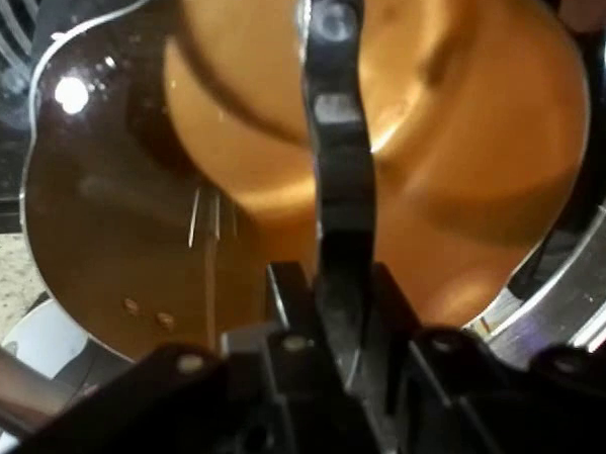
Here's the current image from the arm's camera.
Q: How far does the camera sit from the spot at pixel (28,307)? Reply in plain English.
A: The scene depth at the spot at pixel (28,307) is 21.0 in.
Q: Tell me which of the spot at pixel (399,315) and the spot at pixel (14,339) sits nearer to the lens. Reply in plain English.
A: The nearer to the camera, of the spot at pixel (399,315) and the spot at pixel (14,339), is the spot at pixel (399,315).
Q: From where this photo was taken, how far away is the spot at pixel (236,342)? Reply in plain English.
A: The camera sees the spot at pixel (236,342) at a depth of 5.4 in.
